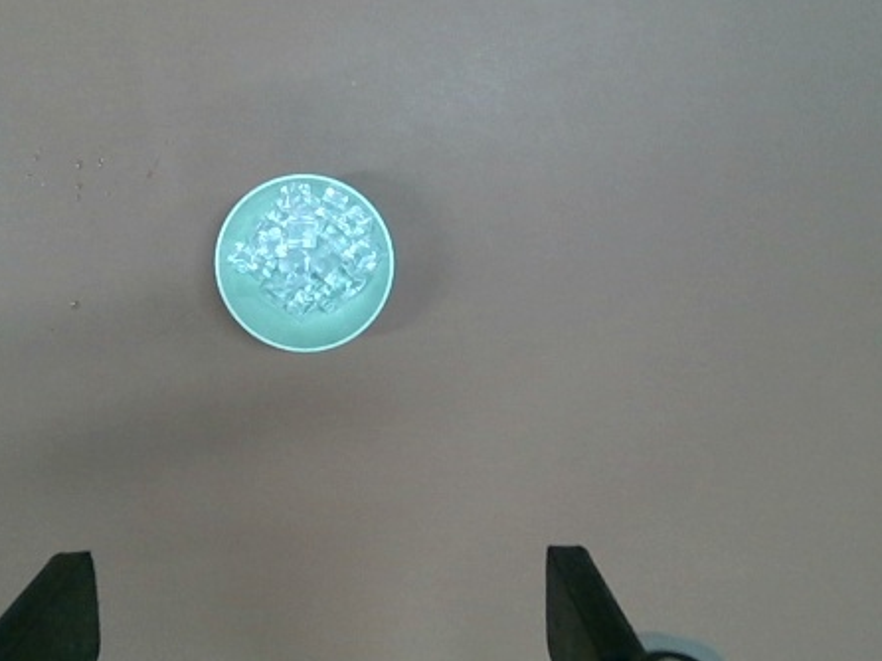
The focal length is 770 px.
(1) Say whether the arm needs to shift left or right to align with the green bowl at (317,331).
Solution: left
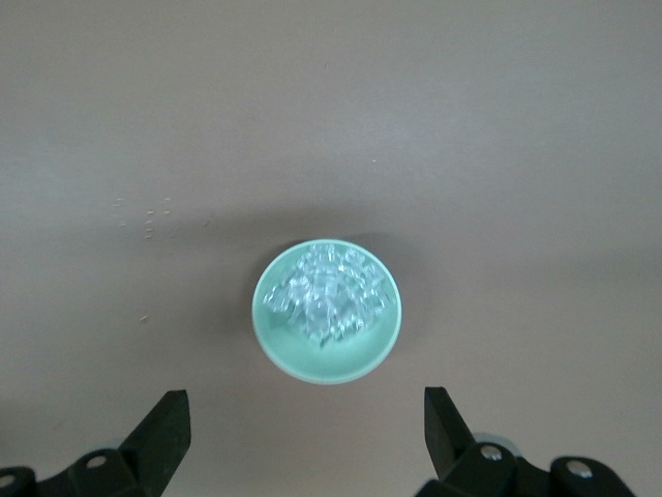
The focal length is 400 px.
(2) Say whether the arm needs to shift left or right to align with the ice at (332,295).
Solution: right
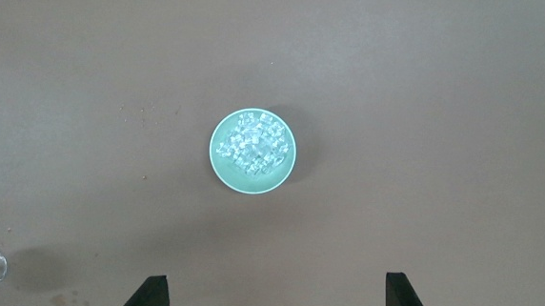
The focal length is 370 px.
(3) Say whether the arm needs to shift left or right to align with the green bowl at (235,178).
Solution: left
